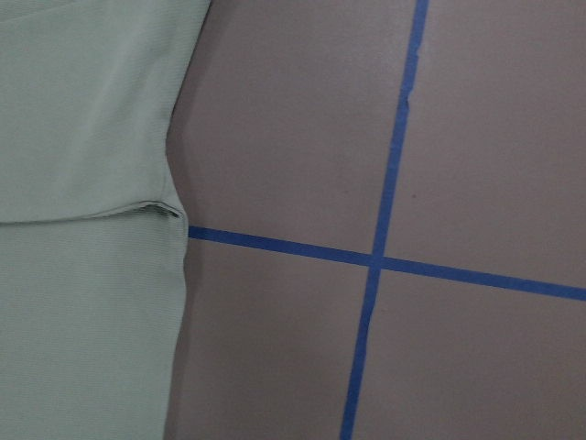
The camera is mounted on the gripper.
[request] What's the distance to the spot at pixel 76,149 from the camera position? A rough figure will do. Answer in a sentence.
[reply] I'd estimate 35 cm.
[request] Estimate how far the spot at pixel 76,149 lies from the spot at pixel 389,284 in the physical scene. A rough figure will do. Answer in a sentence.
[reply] My estimate is 28 cm.
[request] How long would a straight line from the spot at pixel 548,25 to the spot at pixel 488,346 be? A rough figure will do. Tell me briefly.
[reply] 26 cm or so.
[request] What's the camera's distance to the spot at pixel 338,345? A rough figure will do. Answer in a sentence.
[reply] I'd estimate 34 cm.
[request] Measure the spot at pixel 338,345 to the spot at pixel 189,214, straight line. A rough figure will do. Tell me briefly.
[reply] Estimated: 16 cm.
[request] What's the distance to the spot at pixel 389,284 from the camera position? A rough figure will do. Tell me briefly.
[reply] About 34 cm from the camera.
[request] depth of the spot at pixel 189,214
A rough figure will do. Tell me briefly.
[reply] About 35 cm from the camera.
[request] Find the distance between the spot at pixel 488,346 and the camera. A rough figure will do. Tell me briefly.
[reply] Depth: 34 cm.
